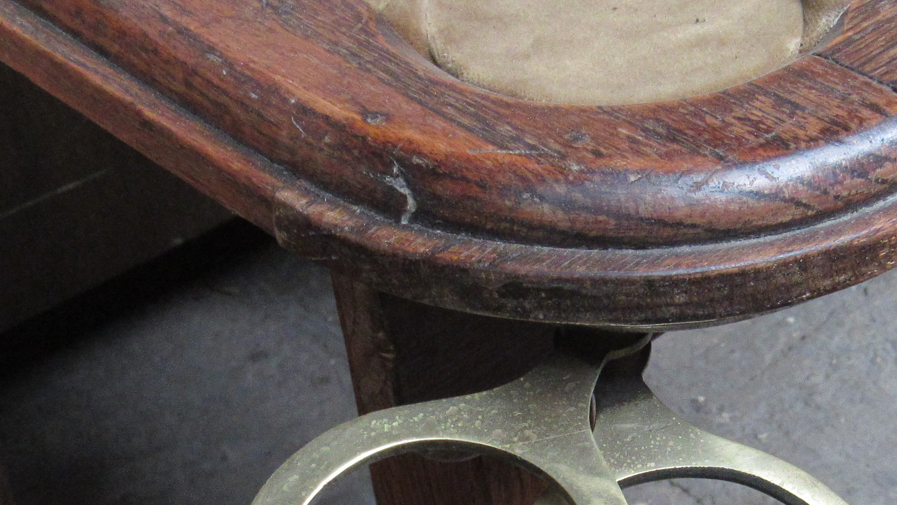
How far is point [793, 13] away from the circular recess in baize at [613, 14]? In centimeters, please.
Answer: I'd say 4.5 centimeters.
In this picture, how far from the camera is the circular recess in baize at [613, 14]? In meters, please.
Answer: About 0.488 meters from the camera.
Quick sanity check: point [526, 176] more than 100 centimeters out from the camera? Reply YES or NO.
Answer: NO.
